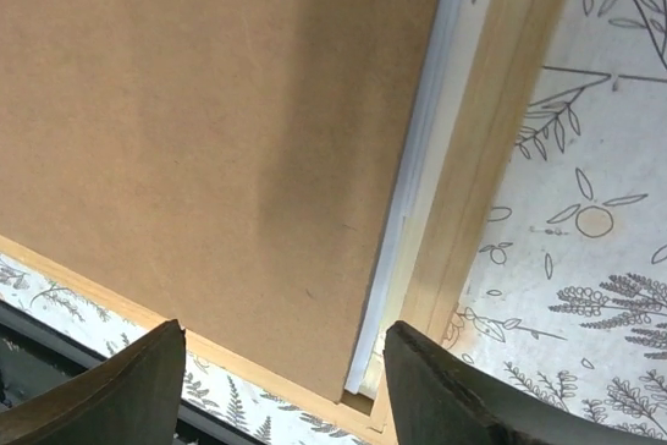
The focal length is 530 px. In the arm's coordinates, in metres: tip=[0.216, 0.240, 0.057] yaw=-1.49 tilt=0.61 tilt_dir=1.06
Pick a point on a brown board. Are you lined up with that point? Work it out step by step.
Brown board: at (149, 115)
Where the gripper would land if lowered straight down: (347, 264)
Offset right in the image ≈ -0.080 m
Offset up in the image ≈ 0.042 m
Image right, in the arm's axes = (cos(yaw), sin(yaw)) = (cos(-1.49), sin(-1.49)) = (0.081, -0.997)
Image up, in the arm's axes = (-sin(yaw), cos(yaw)) = (0.997, 0.081)
Move = offset right × image right + offset up × image up = -0.080 × (0.081, -0.997) + 0.042 × (0.997, 0.081) = (0.035, 0.083) m
New position = tip + move = (0.216, 0.240) + (0.035, 0.083) = (0.251, 0.323) m
Length of the move = √(0.035² + 0.083²) = 0.090 m
Lined up (within 0.02 m)? 0.090 ≥ 0.02, so no
